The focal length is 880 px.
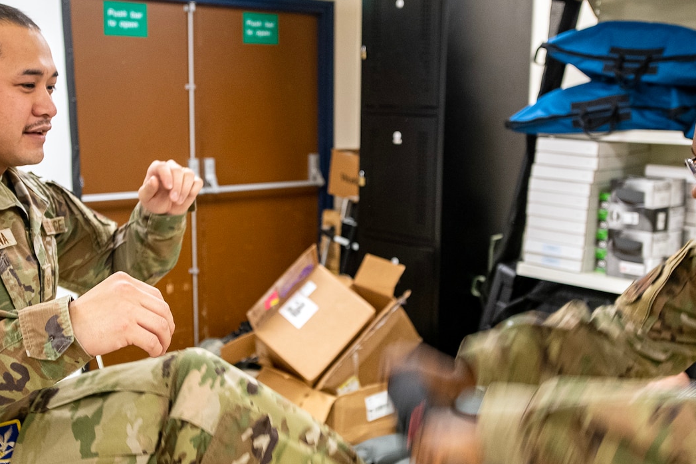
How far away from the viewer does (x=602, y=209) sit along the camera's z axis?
3.68 meters

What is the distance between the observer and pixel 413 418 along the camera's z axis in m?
1.41

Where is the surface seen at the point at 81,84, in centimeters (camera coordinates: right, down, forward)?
(-143, -79, 495)

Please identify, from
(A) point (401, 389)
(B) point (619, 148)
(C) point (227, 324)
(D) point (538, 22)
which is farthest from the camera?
(C) point (227, 324)

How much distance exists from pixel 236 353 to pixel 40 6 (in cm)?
185

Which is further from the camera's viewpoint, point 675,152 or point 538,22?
point 538,22

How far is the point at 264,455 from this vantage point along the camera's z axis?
1.35m

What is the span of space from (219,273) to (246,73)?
1.25m

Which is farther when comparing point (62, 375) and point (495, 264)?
point (495, 264)

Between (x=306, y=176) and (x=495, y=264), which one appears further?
(x=306, y=176)

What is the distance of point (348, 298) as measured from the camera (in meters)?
3.98

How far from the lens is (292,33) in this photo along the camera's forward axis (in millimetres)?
5743

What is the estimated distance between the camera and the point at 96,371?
1522 millimetres

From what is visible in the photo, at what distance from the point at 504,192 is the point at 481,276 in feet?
1.61

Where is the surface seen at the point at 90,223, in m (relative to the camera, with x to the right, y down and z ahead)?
(-0.61, -0.02, 2.16)

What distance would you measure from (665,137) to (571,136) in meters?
0.43

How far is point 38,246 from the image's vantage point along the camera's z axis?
1.79 metres

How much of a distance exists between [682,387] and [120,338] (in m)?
2.25

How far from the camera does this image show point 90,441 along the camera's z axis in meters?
1.42

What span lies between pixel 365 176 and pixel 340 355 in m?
1.25

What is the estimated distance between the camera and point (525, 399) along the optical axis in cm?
115

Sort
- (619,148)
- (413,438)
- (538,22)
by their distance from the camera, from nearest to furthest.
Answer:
(413,438), (619,148), (538,22)

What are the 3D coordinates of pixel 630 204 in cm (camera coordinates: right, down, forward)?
(114, -11, 353)
